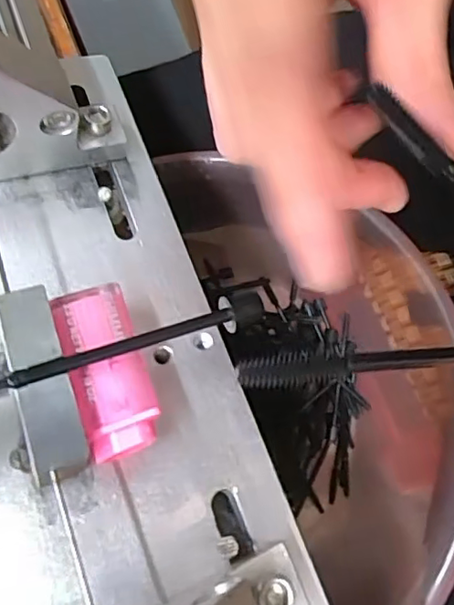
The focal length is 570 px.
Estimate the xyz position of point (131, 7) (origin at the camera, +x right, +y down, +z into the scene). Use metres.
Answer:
(-0.249, -0.765, 1.370)

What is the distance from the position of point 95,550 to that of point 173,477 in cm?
2.8

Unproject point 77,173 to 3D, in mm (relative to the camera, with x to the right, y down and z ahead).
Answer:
(-58, -51, 217)

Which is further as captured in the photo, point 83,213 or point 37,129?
point 83,213

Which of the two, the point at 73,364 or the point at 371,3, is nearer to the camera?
the point at 371,3

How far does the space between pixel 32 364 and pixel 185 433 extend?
5.8cm

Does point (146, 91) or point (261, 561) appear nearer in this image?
point (261, 561)

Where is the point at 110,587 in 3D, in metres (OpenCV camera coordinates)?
(-0.031, 0.076, 0.175)

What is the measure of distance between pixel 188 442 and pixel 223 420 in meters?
0.013

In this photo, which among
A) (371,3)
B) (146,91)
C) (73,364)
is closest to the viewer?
(371,3)

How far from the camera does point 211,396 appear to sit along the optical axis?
20.1cm

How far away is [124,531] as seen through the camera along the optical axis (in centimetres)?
18.1

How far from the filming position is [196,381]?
0.202 m

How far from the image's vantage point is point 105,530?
180mm

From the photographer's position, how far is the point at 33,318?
0.539ft

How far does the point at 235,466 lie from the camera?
194 millimetres

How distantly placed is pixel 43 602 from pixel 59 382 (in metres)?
0.059

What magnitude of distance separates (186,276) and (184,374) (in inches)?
1.39

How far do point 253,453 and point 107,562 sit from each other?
0.052 m

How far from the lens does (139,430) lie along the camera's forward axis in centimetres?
17.1

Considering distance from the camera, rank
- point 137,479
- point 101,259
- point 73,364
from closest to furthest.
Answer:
point 73,364, point 137,479, point 101,259

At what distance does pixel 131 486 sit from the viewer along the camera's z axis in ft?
0.610

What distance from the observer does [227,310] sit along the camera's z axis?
179 millimetres
